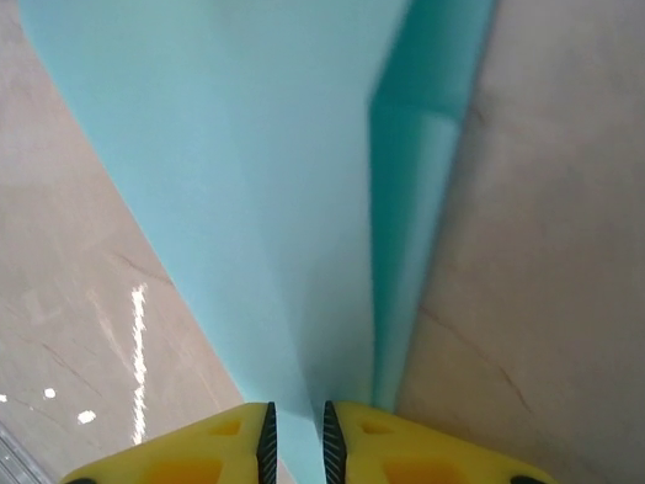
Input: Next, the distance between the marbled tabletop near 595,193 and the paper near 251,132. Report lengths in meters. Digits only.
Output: 0.051
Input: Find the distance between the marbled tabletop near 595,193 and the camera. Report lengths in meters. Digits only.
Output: 0.057
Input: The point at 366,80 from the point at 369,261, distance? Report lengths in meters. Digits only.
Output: 0.027
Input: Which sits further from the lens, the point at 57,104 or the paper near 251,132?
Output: point at 57,104
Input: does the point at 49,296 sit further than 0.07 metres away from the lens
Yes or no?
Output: Yes.
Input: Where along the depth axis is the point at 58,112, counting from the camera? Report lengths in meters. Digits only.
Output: 0.110
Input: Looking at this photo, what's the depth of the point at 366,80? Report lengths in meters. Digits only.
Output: 0.067
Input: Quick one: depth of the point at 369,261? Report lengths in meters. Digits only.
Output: 0.077
